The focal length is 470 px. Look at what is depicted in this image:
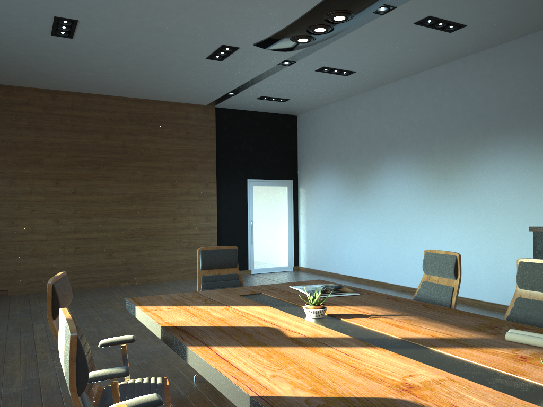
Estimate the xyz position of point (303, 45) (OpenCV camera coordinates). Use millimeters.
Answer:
(209, -1191, 3109)

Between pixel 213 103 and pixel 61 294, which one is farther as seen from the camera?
pixel 213 103

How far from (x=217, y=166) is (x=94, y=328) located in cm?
521

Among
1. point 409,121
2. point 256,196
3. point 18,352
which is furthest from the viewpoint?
point 256,196

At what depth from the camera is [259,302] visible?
3.35 m

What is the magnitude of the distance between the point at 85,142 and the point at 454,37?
21.6ft

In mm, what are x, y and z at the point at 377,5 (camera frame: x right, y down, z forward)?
(573, -1188, 2532)

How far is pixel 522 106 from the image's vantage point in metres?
6.24

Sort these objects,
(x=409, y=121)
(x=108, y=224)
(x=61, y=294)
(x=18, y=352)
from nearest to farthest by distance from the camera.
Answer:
(x=61, y=294), (x=18, y=352), (x=409, y=121), (x=108, y=224)

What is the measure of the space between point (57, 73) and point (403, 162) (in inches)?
235

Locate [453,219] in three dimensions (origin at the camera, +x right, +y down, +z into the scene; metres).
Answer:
(2.82, -0.09, 7.28)

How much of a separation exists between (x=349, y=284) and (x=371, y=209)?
1.51m

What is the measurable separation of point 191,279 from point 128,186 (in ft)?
7.58

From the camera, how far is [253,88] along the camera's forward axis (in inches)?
343

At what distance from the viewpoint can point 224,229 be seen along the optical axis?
1039 cm

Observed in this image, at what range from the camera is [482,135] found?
22.3 feet

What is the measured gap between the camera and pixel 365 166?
909 cm

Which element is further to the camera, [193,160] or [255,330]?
[193,160]

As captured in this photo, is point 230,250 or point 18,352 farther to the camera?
point 18,352

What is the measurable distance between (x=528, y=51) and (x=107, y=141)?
283 inches

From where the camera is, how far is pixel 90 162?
8.94m

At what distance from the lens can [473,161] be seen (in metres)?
6.94

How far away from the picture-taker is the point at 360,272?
30.5 feet
